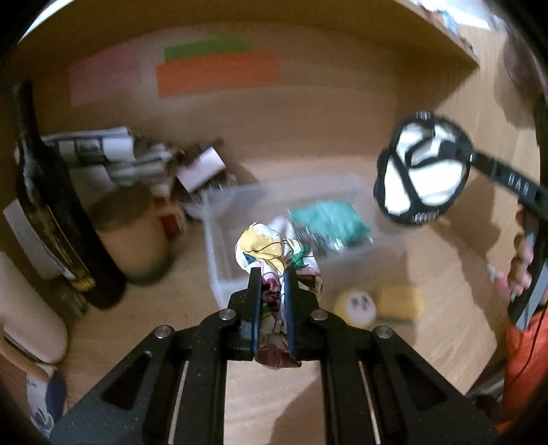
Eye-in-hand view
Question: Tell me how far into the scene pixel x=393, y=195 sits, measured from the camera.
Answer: 0.178 m from the camera.

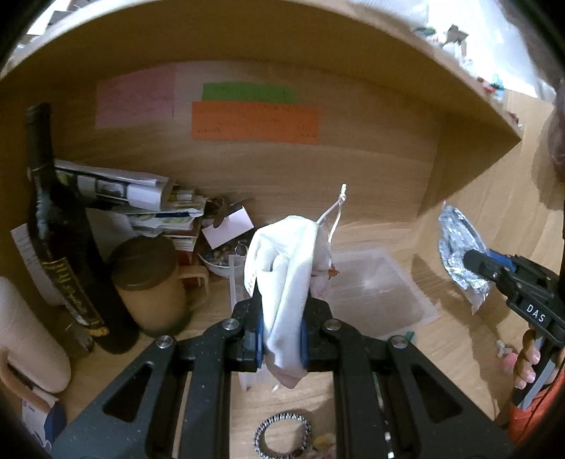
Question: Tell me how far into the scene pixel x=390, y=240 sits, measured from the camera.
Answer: 0.497 m from the camera.

